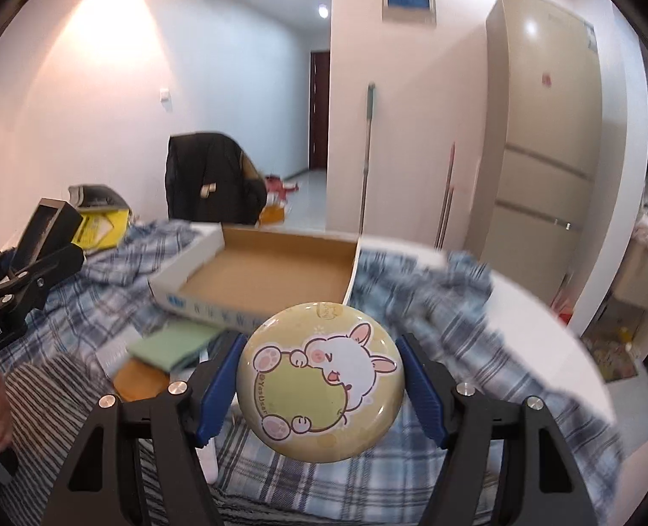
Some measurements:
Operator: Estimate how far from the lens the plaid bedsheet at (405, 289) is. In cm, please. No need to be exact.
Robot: Maybe 34 centimetres.
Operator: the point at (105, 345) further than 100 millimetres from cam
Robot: yes
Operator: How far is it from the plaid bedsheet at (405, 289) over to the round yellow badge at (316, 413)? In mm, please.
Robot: The distance is about 280 millimetres.
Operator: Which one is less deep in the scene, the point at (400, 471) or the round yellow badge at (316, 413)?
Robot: the round yellow badge at (316, 413)
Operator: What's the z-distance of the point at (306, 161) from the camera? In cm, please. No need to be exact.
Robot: Somewhere near 430 centimetres.
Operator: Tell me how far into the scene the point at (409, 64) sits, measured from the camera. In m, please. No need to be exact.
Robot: 1.14 metres, roughly.
